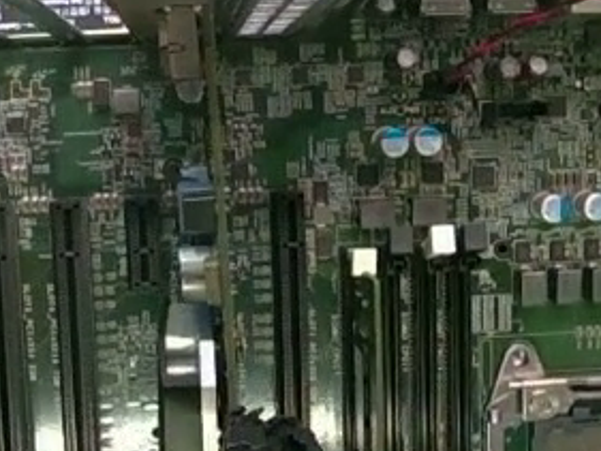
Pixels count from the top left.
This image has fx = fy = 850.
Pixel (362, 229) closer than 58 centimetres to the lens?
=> Yep
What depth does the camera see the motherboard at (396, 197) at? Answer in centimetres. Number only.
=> 24.5
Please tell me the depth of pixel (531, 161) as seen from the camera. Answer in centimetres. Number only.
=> 24.9
